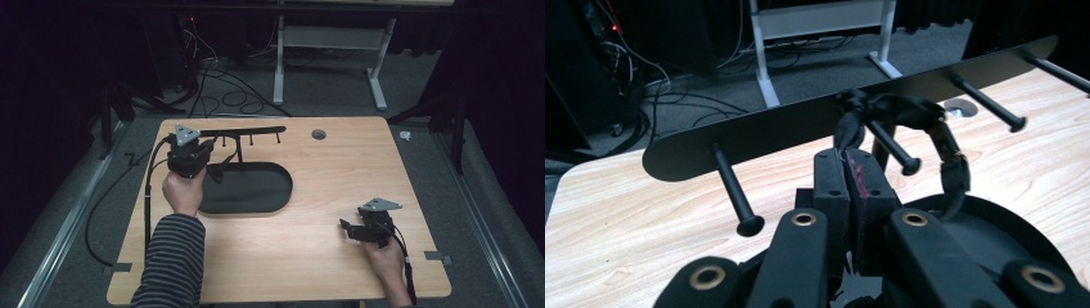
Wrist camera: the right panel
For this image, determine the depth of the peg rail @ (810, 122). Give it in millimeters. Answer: About 124mm.
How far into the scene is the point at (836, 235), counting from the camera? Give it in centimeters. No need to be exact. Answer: It's 8cm away.
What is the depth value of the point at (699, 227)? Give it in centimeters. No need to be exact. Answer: The depth is 30cm.
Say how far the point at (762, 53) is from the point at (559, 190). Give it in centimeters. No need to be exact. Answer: Around 136cm, point to point.
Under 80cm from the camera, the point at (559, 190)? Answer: yes
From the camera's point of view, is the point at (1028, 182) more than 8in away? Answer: yes
